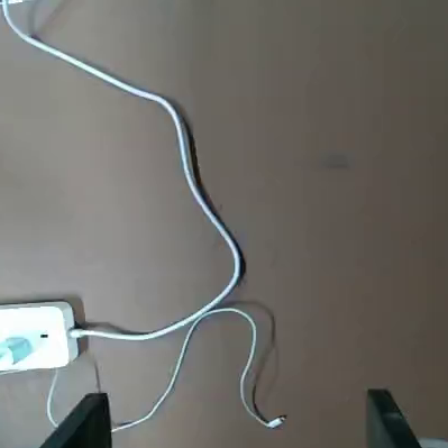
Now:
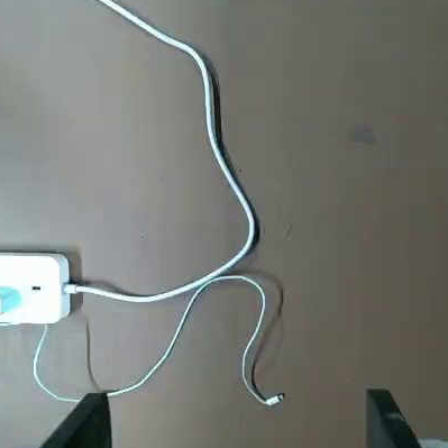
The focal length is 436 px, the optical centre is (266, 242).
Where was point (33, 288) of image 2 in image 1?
[41, 335]
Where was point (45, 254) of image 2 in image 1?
[50, 303]
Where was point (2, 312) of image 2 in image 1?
[15, 361]
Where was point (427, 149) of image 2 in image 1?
[399, 170]
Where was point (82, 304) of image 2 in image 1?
[88, 347]
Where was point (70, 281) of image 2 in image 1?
[75, 326]
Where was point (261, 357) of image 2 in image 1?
[260, 383]
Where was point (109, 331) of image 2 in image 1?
[115, 369]
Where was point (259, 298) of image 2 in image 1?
[250, 327]
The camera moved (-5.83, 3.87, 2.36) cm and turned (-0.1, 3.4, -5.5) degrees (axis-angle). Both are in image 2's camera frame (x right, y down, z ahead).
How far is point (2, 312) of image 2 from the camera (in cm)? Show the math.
In image 1: (15, 361)
Lens distortion: small
With the camera's turn undone = (15, 361) rotated by (0.1, -3.4, 5.5) degrees = (-31, 338)
Shift in x = -31 − 2 = -33 px
Pixels from centre = -31 − 266 = -297 px
Depth = (focal length × move right − pixels from centre × move ahead) / shift = (436 × (-5.83) − (-297) × 2.36) / (-33) = (-2541.88 − (-700.92)) / (-33) = -1840.96 / (-33) = 55.8 cm
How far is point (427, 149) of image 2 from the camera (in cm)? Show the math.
In image 1: (399, 170)
Lens distortion: small
With the camera's turn undone = (399, 170) rotated by (0.1, -3.4, 5.5) degrees = (377, 182)
Shift in x = 377 − 427 = -50 px
Pixels from centre = 377 − 266 = 111 px
Depth = (focal length × move right − pixels from centre × move ahead) / shift = (436 × (-5.83) − 111 × 2.36) / (-50) = (-2541.88 − 261.96) / (-50) = -2803.84 / (-50) = 56.1 cm
